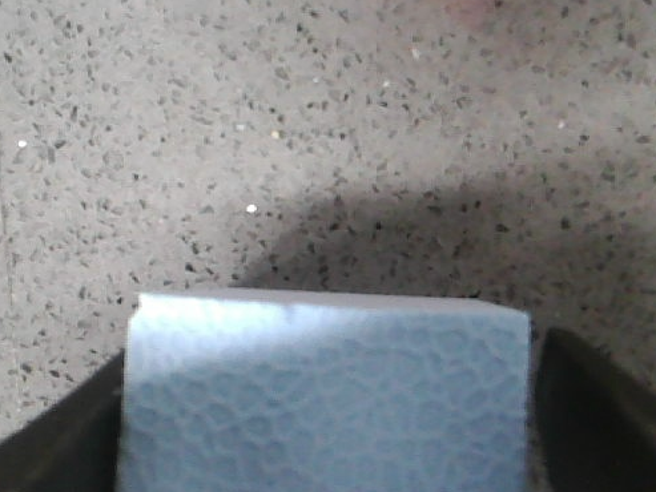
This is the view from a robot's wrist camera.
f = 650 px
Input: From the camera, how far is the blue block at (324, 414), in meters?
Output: 0.097 m
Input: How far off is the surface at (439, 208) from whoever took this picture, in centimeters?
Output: 15.7 cm
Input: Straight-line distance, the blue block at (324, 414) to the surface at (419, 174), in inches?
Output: 3.0 in
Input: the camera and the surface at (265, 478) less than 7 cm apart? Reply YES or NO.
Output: NO
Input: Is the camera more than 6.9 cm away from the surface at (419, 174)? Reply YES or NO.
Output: YES
